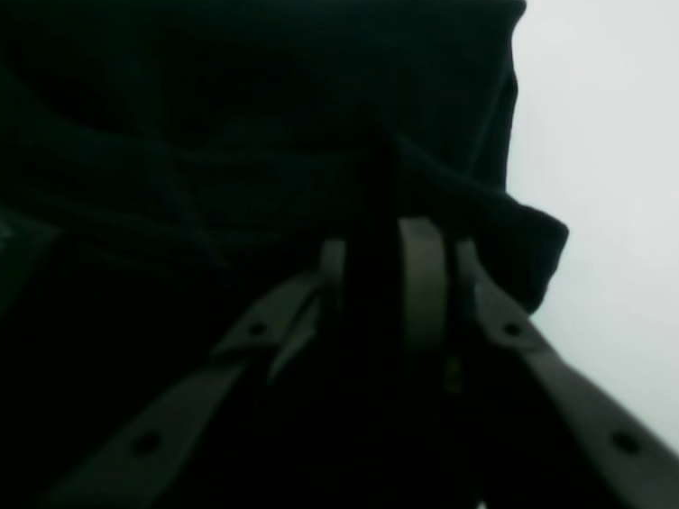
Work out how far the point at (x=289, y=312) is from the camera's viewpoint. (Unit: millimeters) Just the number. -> 92
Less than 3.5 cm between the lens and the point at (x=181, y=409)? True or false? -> False
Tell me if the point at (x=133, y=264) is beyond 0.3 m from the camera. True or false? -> False
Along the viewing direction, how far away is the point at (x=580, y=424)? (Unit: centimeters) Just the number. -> 6.0
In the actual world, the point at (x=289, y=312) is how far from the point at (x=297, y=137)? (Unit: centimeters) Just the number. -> 7.6
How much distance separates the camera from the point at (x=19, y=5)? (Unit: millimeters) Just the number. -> 187
